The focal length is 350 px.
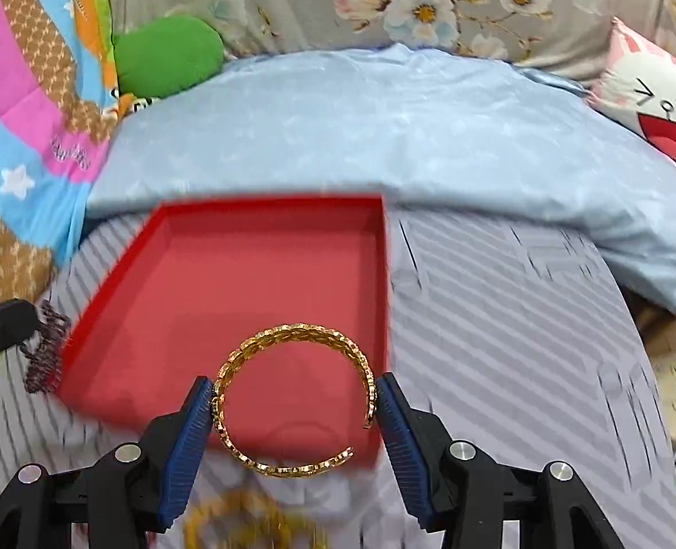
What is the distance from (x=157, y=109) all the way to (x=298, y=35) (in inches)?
19.40

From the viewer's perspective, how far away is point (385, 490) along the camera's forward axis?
0.182 m

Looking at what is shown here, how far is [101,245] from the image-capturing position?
38.2 centimetres

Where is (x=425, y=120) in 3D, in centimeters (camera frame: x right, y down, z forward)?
(14.2, -24.2, 51.1)

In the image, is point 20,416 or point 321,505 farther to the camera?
point 20,416

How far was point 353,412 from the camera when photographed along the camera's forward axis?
0.220 metres

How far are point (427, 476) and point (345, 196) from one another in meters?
0.292

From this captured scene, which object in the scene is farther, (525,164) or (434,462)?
(525,164)

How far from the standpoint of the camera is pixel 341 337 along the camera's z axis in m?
0.133

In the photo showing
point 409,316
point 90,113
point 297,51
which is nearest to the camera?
point 409,316

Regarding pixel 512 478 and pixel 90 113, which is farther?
pixel 90 113

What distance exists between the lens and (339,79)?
0.724 meters

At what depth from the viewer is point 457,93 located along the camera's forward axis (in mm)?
648

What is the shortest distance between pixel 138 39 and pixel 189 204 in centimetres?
81.9

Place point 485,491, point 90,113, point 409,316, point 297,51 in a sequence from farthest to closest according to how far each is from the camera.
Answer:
point 297,51, point 90,113, point 409,316, point 485,491

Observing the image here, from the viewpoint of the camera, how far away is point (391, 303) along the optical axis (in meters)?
0.289

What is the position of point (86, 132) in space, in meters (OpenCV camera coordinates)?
(-0.454, -0.277, 0.495)

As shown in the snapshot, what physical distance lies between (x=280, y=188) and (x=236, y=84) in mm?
577

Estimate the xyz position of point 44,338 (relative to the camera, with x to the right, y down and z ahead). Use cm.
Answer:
(-13.6, 2.8, 12.1)

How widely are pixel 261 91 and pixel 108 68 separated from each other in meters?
0.437

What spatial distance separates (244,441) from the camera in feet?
0.666

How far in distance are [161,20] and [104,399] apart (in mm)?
1077

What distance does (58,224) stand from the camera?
14.99 inches
